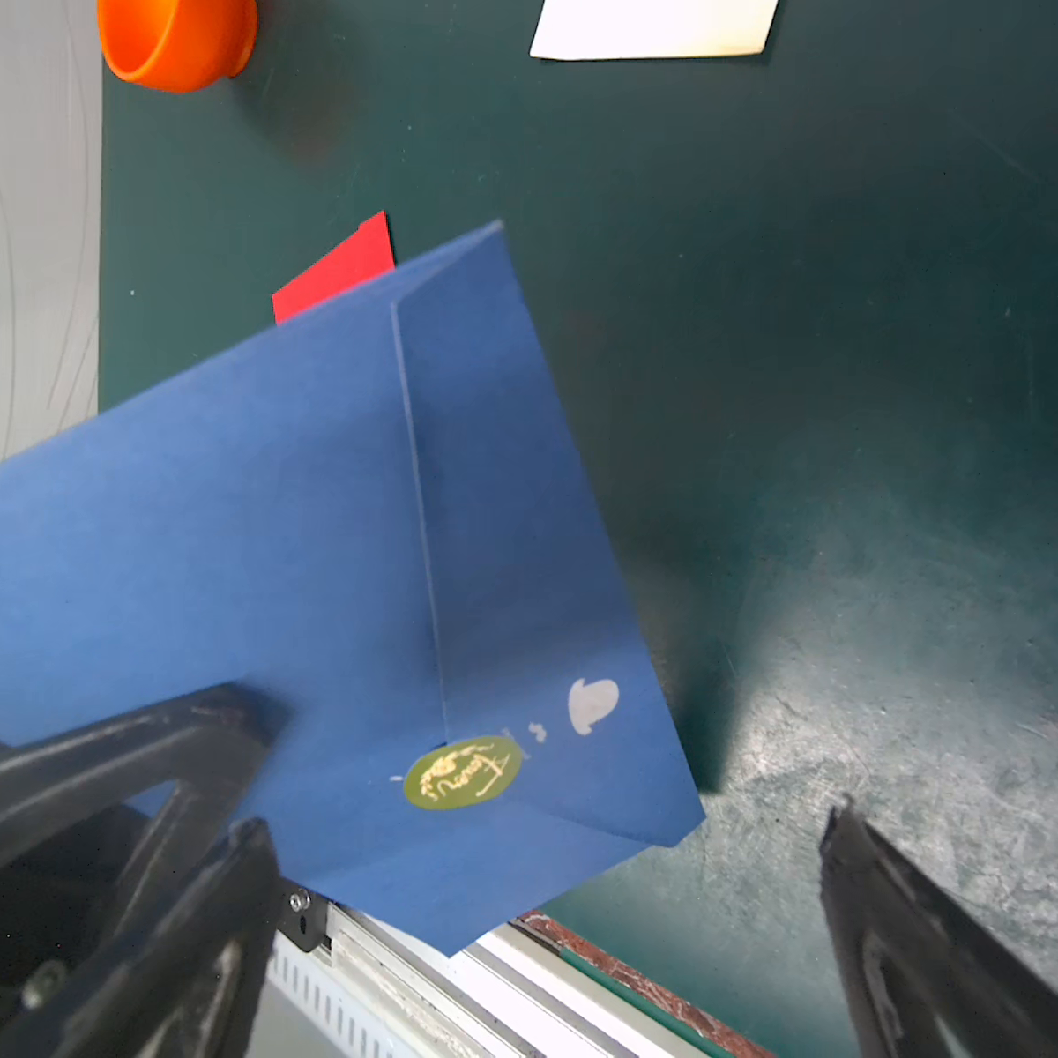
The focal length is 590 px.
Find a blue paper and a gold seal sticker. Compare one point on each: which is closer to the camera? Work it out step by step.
Blue paper: at (321, 526), depth ~ 9.6 cm
Gold seal sticker: at (462, 773), depth ~ 15.0 cm
Depths: 9.6 < 15.0
Answer: blue paper
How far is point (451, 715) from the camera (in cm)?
13.6
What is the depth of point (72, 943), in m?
0.120
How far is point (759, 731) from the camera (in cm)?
22.6
